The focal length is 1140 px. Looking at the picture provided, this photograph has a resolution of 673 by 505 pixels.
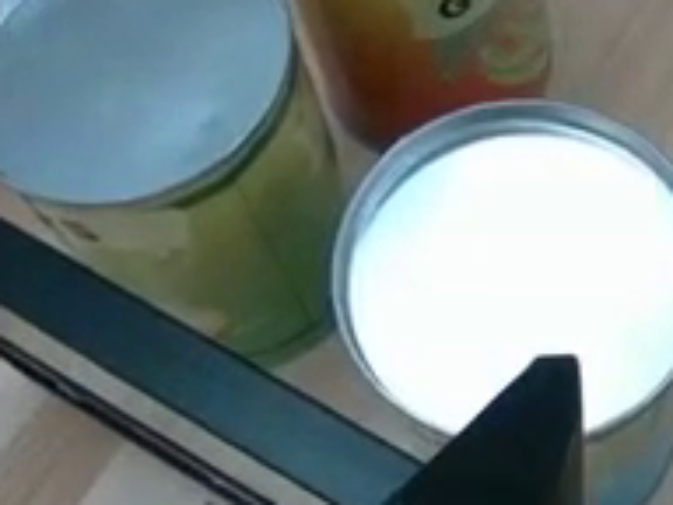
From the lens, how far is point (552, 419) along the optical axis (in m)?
0.09

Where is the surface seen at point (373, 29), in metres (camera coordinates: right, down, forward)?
(0.010, -0.052, 0.269)

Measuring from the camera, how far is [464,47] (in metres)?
0.28

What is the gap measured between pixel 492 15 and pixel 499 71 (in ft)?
0.09

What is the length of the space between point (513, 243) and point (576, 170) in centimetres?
1.9

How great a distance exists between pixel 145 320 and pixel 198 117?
7.5cm

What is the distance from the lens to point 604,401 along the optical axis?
193 millimetres

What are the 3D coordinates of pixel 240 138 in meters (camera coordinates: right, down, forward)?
(-0.017, -0.022, 0.226)

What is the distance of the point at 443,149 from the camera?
0.22 metres

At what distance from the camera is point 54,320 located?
170 mm

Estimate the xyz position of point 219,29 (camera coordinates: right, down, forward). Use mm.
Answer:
(-23, -46, 240)

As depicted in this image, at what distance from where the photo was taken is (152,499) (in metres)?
0.35

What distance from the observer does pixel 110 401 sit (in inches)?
12.81

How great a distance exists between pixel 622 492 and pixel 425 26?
0.379ft

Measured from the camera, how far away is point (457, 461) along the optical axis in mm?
81

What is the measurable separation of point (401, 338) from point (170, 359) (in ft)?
0.18

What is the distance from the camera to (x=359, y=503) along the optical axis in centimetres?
15.2
